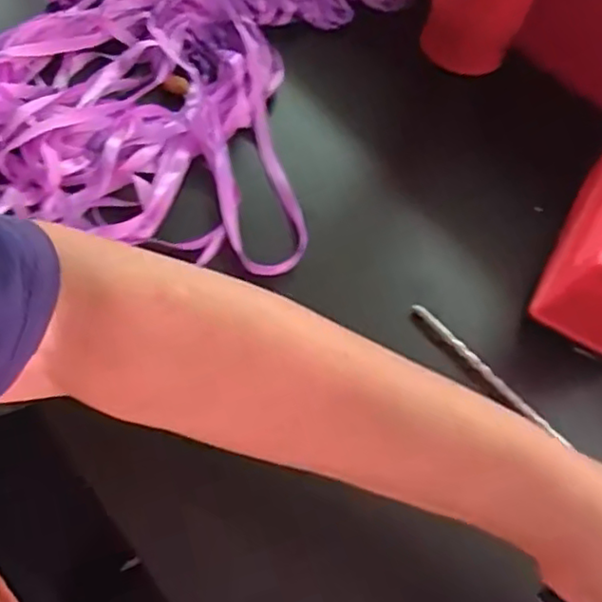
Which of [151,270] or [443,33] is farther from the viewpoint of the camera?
[443,33]

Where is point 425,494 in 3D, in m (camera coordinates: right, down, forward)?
(0.047, 0.074, 0.261)

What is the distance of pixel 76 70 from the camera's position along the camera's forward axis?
1.602ft

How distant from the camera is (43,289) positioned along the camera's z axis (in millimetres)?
239

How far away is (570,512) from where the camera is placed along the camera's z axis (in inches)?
9.68

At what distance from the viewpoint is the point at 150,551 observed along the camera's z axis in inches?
13.06

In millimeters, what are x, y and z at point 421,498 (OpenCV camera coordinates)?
(45, 76, 262)

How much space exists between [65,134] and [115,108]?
0.04m

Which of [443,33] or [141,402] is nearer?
[141,402]

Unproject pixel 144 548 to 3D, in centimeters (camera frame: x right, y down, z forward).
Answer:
(-8.2, 12.7, 33.1)

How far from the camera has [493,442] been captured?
0.822 ft

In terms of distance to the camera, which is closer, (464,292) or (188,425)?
(188,425)

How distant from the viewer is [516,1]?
1.678 ft

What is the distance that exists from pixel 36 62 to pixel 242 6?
180 millimetres

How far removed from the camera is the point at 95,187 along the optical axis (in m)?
0.42

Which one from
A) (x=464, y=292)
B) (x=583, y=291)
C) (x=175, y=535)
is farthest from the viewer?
(x=464, y=292)

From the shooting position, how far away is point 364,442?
257mm

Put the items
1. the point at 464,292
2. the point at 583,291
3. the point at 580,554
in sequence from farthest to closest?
the point at 464,292 > the point at 583,291 > the point at 580,554

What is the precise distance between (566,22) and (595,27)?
0.085 ft

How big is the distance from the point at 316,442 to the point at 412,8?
48.6cm

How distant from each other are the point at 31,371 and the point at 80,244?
5.7cm

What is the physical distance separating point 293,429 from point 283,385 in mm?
21

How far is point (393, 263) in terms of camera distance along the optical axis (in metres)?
0.47
